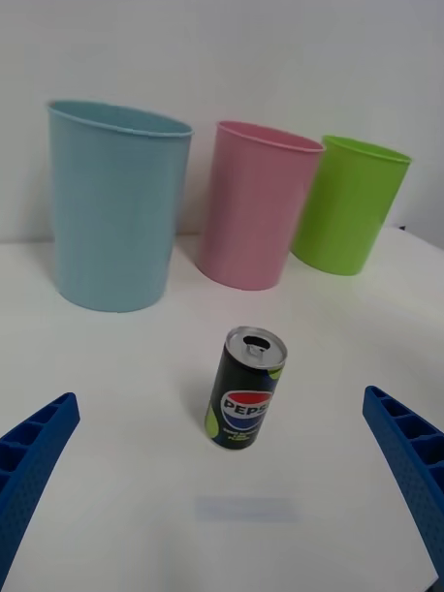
Estimate how far pixel (358, 171) lies from pixel (173, 338) in the physical scene. A rough figure will do.
16 inches
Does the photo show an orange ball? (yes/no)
No
So is the can at (247, 389) further from the camera than 6 inches, would you say? (yes/no)
Yes
please estimate depth for pixel (410, 152)
A rough figure will do.
34 inches
